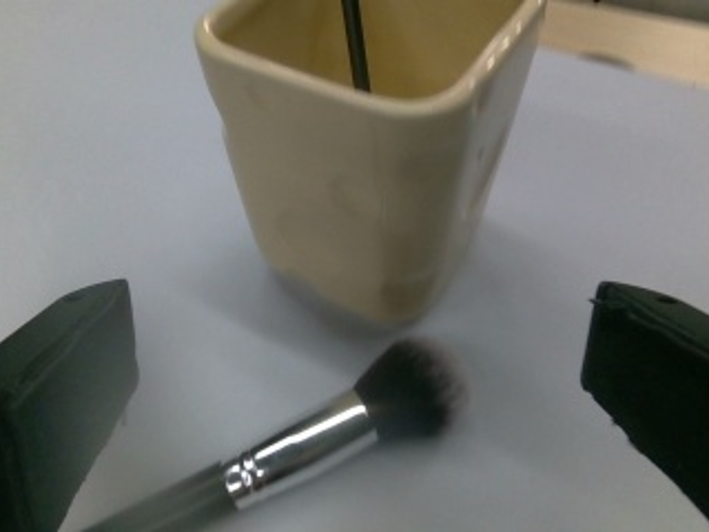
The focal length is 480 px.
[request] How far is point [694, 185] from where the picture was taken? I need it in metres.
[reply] 0.237 metres.
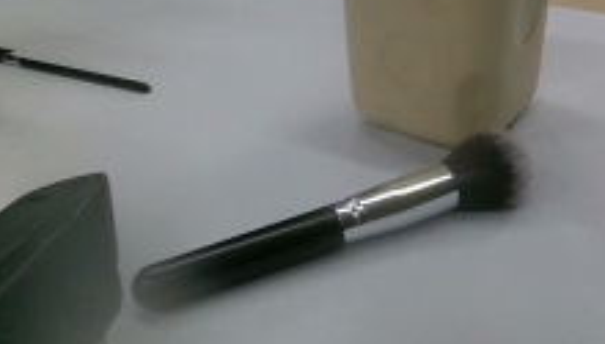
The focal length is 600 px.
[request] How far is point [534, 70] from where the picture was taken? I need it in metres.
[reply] 0.292 metres.
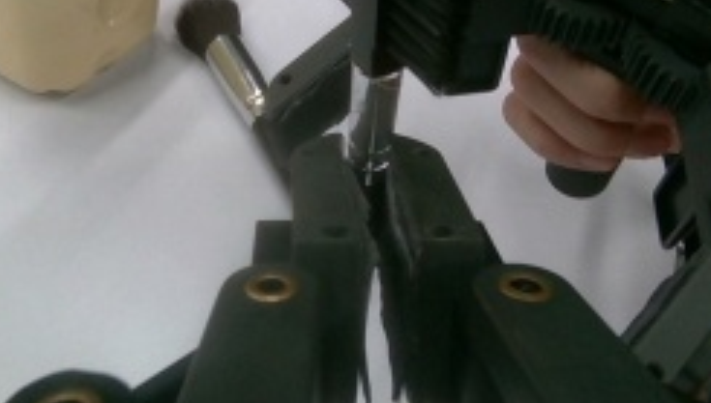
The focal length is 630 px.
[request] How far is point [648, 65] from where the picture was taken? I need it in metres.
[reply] 0.149 metres.
